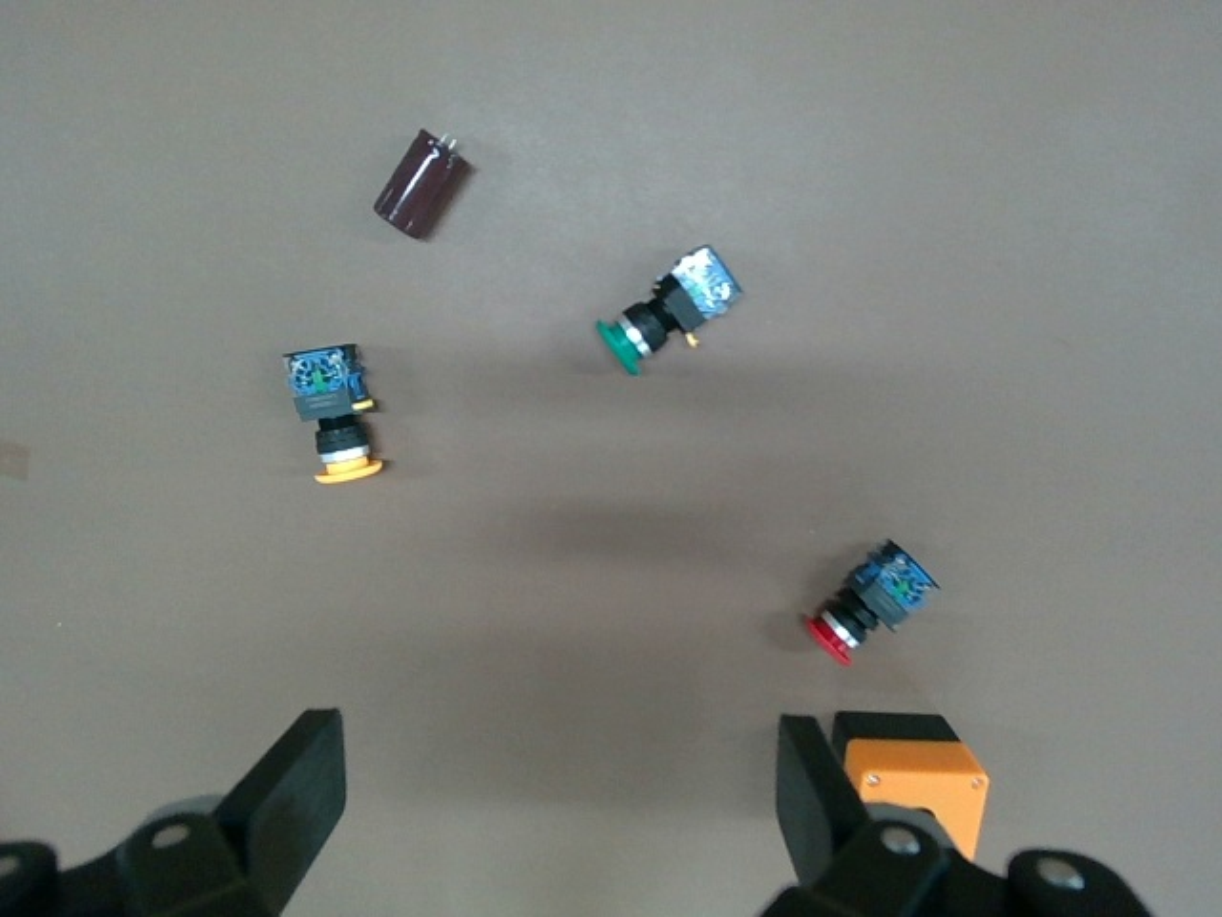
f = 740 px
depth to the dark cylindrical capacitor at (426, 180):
39 centimetres
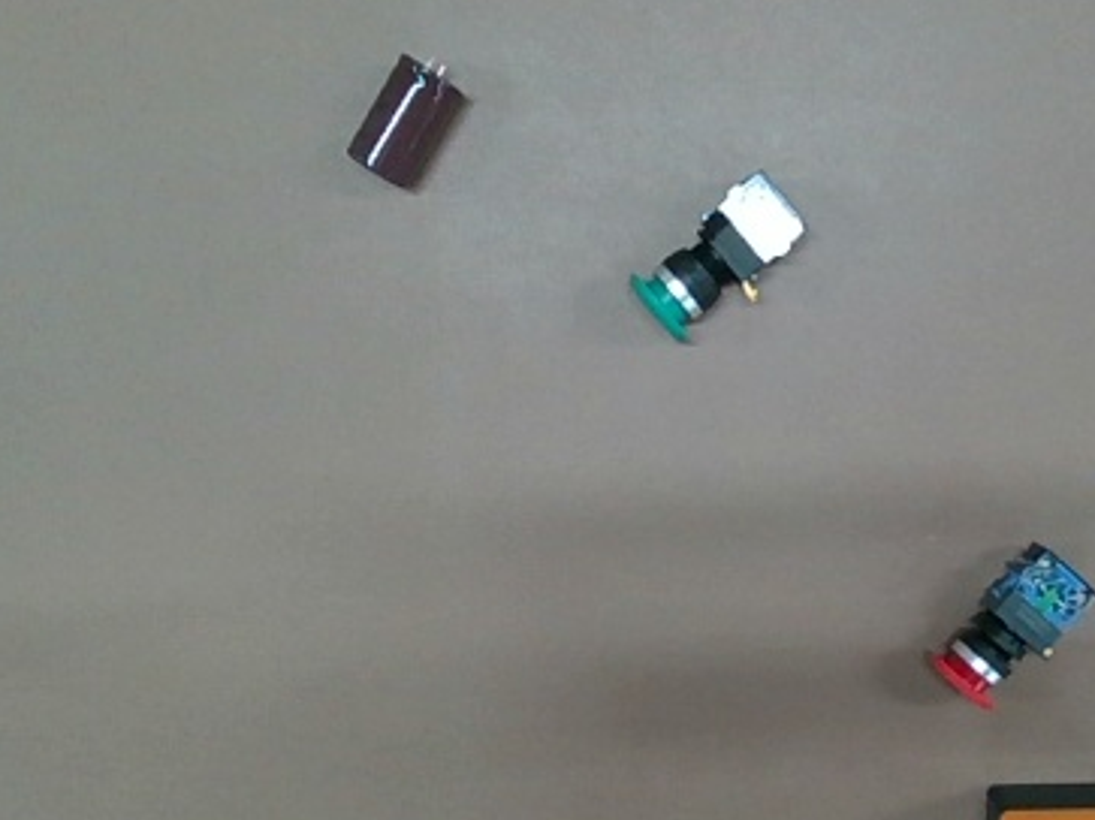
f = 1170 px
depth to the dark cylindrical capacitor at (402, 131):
51 centimetres
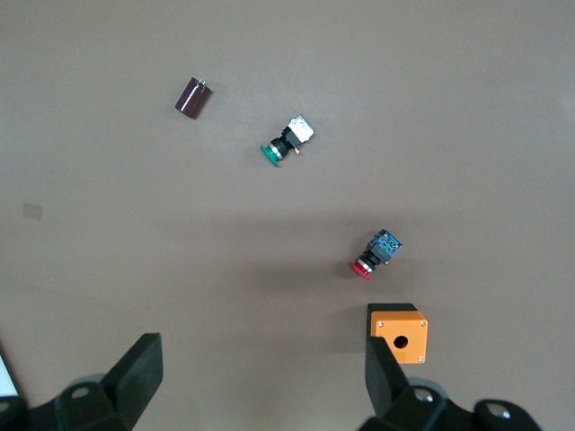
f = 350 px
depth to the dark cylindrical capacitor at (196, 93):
50 centimetres
